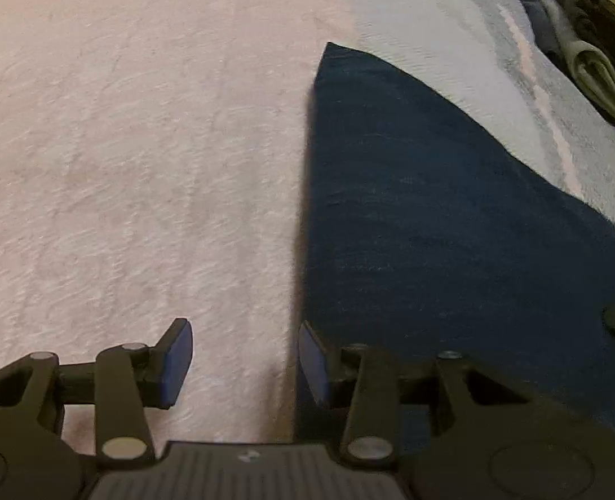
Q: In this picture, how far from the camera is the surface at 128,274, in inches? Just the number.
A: 7.5
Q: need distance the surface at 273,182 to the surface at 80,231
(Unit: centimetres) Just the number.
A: 11.0
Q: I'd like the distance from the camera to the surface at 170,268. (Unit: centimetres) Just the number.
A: 19.8
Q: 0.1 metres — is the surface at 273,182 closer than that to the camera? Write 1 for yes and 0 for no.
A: 0
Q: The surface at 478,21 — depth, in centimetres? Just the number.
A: 43.6
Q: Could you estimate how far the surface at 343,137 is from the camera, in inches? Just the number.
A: 9.3
